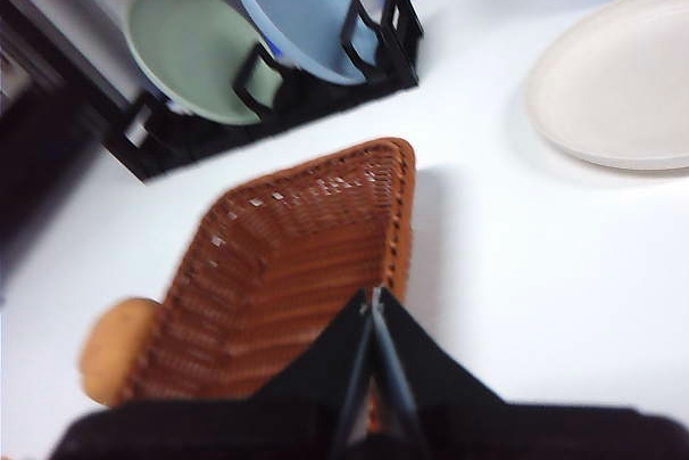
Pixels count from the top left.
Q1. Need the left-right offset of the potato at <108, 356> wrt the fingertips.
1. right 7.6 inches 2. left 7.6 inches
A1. 2. left 7.6 inches

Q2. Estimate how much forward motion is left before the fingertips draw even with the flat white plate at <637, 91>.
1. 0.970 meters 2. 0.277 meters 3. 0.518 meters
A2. 2. 0.277 meters

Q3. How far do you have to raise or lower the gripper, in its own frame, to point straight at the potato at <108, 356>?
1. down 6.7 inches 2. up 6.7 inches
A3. 1. down 6.7 inches

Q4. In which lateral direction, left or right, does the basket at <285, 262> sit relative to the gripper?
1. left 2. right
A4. 1. left

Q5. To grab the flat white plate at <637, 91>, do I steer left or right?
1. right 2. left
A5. 1. right

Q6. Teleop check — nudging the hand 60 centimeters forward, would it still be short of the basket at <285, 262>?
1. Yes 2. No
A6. 2. No

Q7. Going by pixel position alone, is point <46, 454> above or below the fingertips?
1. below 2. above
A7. 1. below

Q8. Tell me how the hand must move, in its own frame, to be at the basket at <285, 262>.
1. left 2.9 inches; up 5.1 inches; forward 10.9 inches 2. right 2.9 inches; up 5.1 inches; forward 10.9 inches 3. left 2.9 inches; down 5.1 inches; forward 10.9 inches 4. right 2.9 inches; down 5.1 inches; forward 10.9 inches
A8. 3. left 2.9 inches; down 5.1 inches; forward 10.9 inches

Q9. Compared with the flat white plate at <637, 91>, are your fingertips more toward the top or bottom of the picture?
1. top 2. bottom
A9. 2. bottom

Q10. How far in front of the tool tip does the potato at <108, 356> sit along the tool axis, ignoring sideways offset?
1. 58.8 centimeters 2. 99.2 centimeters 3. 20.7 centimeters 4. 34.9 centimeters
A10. 3. 20.7 centimeters

